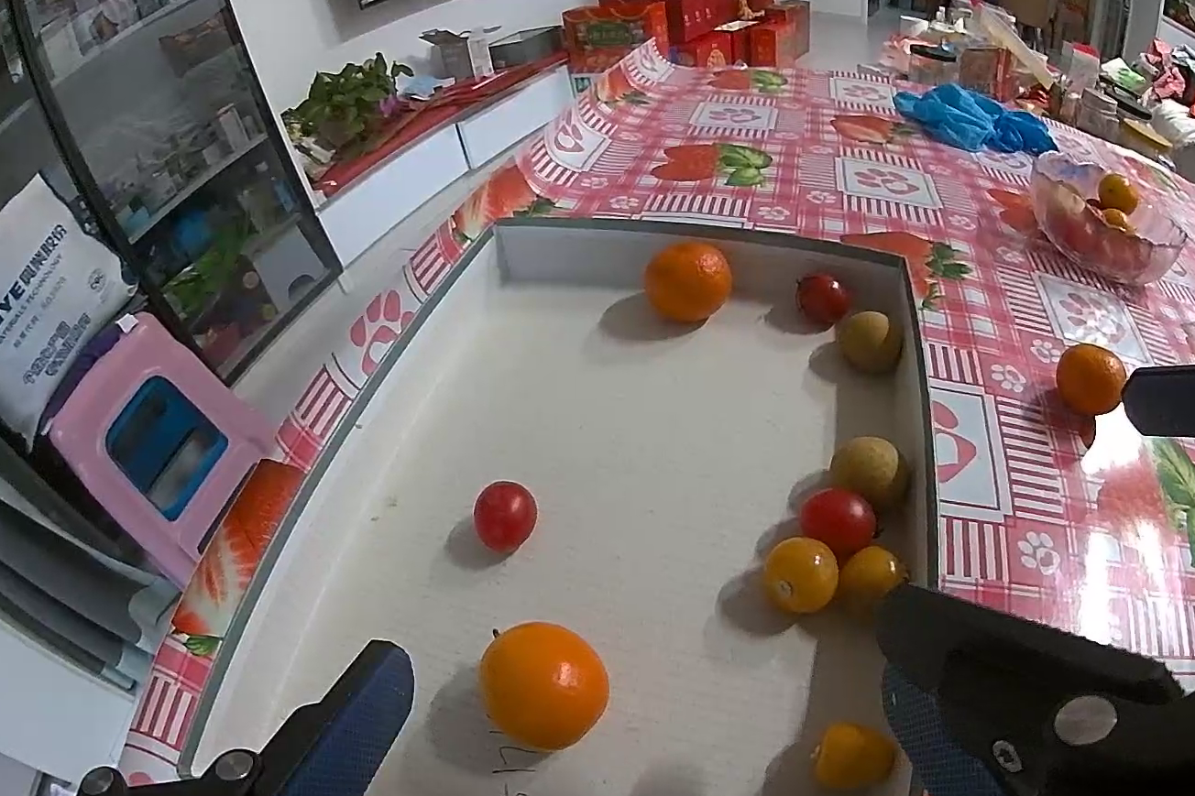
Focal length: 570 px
1. how wide the red tomato @ (503, 516) is, in cm? Leave out the unit.
2.3
